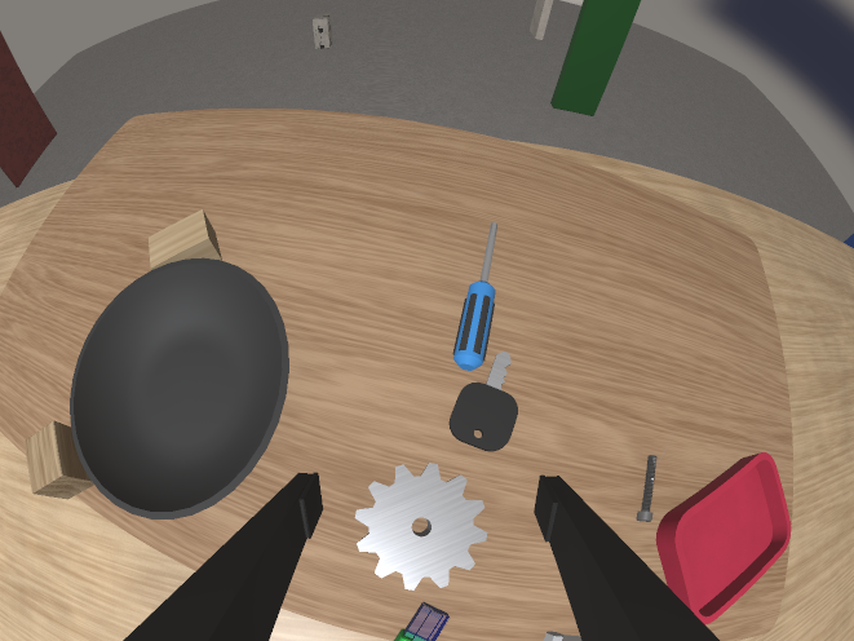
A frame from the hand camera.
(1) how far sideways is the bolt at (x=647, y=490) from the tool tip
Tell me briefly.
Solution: Taken left-right from the claw, the bolt at (x=647, y=490) is located 0.102 m to the right.
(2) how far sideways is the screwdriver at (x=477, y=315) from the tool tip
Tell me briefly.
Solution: Taken left-right from the claw, the screwdriver at (x=477, y=315) is located 0.021 m to the right.
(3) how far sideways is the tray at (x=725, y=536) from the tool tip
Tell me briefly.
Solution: Taken left-right from the claw, the tray at (x=725, y=536) is located 0.158 m to the right.
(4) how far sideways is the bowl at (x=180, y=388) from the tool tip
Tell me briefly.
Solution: Taken left-right from the claw, the bowl at (x=180, y=388) is located 0.118 m to the left.
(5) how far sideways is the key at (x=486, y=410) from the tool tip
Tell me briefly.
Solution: Taken left-right from the claw, the key at (x=486, y=410) is located 0.025 m to the right.
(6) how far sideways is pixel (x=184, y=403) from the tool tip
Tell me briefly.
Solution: Taken left-right from the claw, pixel (x=184, y=403) is located 0.114 m to the left.
